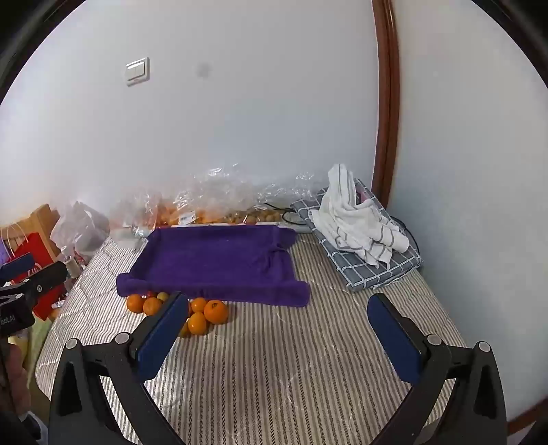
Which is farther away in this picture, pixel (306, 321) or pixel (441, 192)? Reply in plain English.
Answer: Of pixel (306, 321) and pixel (441, 192), the camera is farther from pixel (441, 192).
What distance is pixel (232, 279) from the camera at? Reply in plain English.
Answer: From the lens, pixel (232, 279) is about 41.7 cm away.
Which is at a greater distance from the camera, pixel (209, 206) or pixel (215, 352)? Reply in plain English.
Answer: Given pixel (209, 206) and pixel (215, 352), the farther one from the lens is pixel (209, 206).
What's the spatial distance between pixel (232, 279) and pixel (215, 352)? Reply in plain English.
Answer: The Euclidean distance from pixel (232, 279) to pixel (215, 352) measures 16.3 cm.
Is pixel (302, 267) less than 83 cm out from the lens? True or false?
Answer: True
